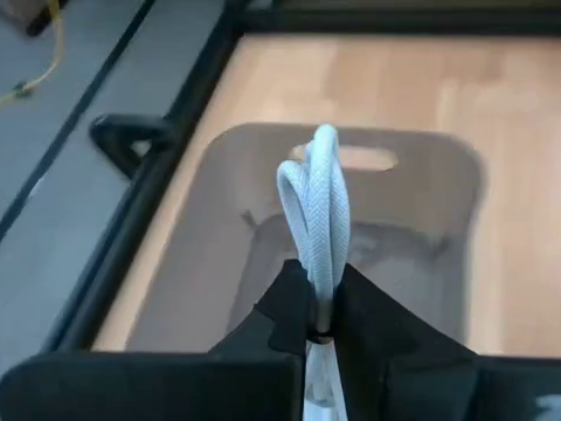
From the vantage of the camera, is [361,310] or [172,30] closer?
[361,310]

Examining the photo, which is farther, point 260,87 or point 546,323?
point 260,87

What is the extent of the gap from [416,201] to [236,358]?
19.1 cm

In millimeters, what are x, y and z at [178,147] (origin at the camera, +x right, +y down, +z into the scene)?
(-82, -50, 304)

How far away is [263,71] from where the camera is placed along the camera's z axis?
1.129 ft

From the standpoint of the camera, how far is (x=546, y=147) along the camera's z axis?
0.828ft

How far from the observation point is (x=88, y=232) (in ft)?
4.396

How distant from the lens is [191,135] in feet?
1.040

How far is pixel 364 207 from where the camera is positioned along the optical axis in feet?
0.756

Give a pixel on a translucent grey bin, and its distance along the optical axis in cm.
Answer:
[441, 222], 21.0 cm

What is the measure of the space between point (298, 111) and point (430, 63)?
0.117 meters

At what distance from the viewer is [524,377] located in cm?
3.4

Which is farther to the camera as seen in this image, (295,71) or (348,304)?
(295,71)

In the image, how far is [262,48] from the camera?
1.185 ft

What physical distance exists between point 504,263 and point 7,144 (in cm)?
208.3

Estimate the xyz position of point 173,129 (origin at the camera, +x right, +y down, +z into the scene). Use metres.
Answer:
(-0.082, -0.062, 0.292)

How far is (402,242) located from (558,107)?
16.0cm

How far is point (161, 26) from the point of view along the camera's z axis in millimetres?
1978
